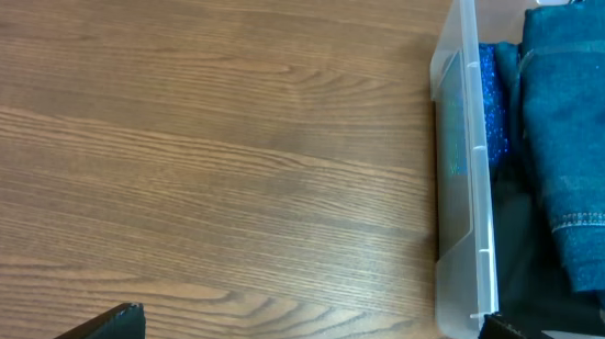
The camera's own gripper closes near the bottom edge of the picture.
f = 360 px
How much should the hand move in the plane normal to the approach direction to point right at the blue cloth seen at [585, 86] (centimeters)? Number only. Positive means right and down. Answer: 24.4, -2.3
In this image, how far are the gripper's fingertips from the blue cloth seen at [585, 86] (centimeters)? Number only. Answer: 35.8
